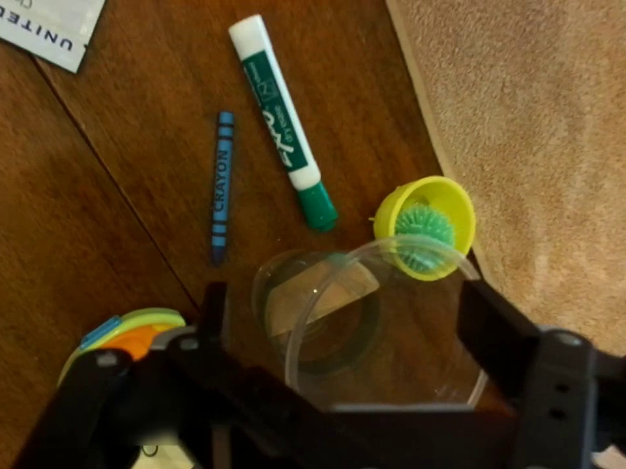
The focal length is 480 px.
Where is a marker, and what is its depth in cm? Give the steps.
Location: (278, 120)
Edge pixels: (268, 131), (299, 120)
Apparent span = √((299 − 268)² + (131 − 120)²) = 33 px
Physical span ≈ 1.8 cm
Depth = focal length × physical span ÷ apparent span = 480 × 1.8 ÷ 33 = 26.2 cm
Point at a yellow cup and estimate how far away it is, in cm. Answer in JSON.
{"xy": [463, 218], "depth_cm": 28.4}
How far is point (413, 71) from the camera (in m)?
0.293
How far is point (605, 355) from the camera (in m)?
0.120
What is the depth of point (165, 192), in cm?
25.5
